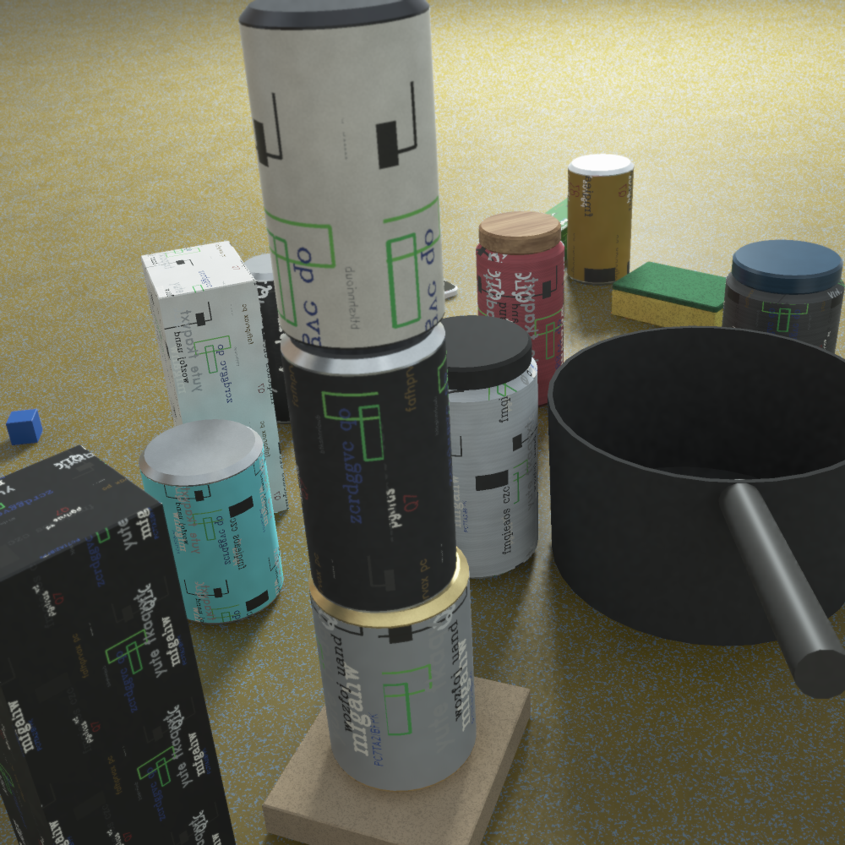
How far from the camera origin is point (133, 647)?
41.5cm

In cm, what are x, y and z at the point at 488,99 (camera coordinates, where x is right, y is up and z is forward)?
(11.9, 58.0, 187.7)

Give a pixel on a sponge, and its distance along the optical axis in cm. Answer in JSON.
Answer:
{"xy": [669, 297], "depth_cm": 97.4}

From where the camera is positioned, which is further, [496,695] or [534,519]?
[534,519]

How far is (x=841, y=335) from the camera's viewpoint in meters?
0.96

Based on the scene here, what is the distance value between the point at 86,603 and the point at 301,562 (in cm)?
31.5

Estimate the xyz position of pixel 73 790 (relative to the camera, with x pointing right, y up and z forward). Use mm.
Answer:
(-139, -147, 418)

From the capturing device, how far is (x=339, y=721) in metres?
0.49

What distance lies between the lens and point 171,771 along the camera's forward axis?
45.2 cm

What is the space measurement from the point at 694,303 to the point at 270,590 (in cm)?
50.6

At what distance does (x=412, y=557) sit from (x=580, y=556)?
22.8 cm

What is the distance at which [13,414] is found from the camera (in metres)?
0.87

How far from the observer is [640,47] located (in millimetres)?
2218

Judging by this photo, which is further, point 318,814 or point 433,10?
point 433,10

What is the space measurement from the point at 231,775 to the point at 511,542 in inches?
8.79

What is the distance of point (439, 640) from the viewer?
463 mm

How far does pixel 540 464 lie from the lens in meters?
0.79
